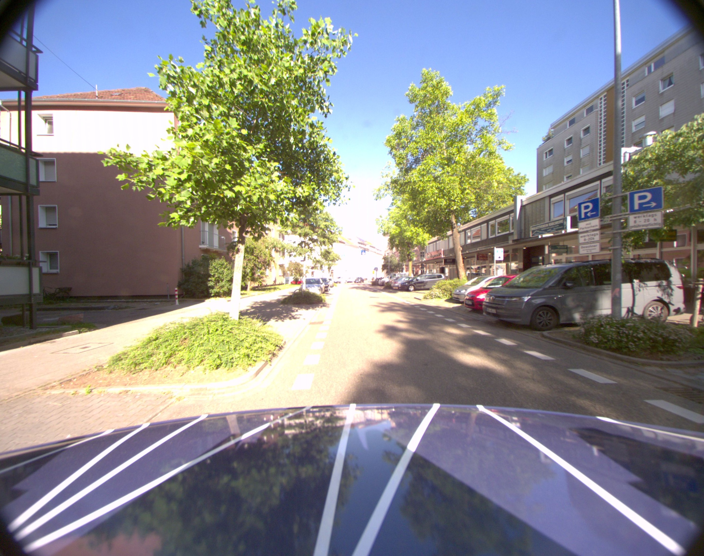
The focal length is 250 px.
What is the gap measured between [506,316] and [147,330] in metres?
10.9

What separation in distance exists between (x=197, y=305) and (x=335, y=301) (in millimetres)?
8008

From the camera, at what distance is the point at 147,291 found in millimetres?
15353

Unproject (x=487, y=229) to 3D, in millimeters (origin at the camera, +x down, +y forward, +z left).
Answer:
(-5146, 24720, -13361)

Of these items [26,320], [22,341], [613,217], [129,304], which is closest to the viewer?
[22,341]

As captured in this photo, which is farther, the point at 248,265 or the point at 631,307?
the point at 248,265

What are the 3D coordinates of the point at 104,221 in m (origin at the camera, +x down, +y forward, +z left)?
(-3.63, 15.15, 15.28)

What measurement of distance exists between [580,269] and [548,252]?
10.1 m

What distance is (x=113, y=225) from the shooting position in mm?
15167

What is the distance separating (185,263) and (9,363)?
12474 mm

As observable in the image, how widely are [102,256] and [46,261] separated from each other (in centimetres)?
360

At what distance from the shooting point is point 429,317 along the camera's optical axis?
10.2m

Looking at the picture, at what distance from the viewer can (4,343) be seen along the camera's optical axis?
5812 mm

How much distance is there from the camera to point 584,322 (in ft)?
21.9

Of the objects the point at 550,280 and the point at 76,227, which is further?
the point at 76,227

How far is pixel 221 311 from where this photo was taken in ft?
39.1

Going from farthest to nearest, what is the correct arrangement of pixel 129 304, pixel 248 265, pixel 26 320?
pixel 248 265, pixel 129 304, pixel 26 320

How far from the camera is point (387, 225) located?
28652 millimetres

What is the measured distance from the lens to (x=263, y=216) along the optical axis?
5.12 meters

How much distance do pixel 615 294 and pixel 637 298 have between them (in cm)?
55

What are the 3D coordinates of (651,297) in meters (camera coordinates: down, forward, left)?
(0.47, 6.75, -8.13)

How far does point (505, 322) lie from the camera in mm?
6999

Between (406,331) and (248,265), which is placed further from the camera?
(248,265)
